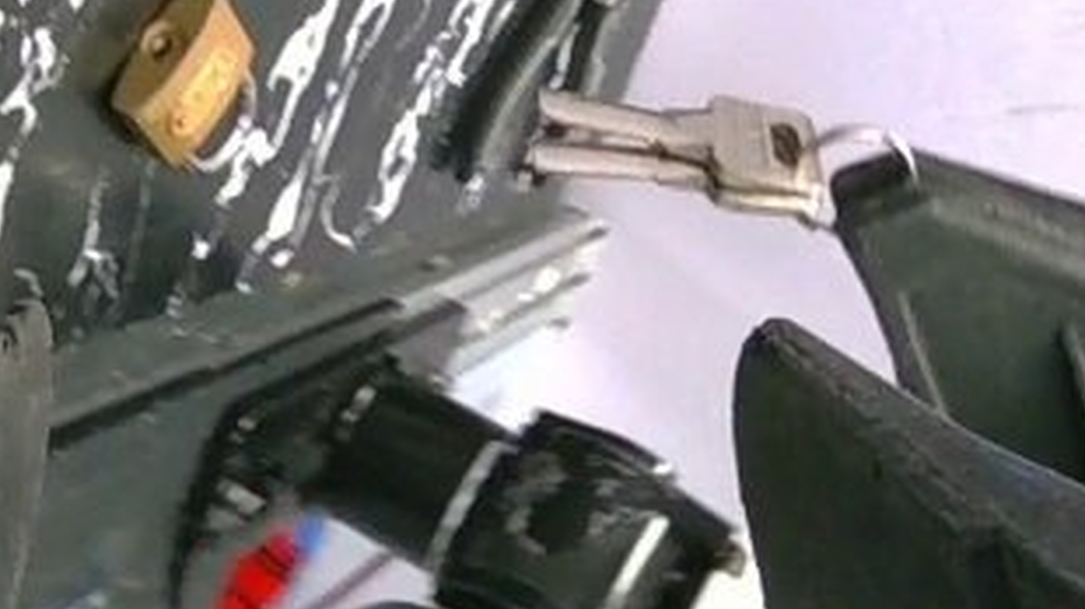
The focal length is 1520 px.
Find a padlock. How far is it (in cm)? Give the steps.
Position in the image: (180, 78)
Edge pixels: (139, 131), (232, 13)
Size in the image = √((232 − 139)² + (131 − 13)²) = 150 px
Physical size ≈ 3.6 cm
Depth = focal length × physical size ÷ size in the image = 1520 × 3.6 ÷ 150 = 36.5 cm
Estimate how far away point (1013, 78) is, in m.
0.734
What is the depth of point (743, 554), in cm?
53.5
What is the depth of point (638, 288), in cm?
84.2
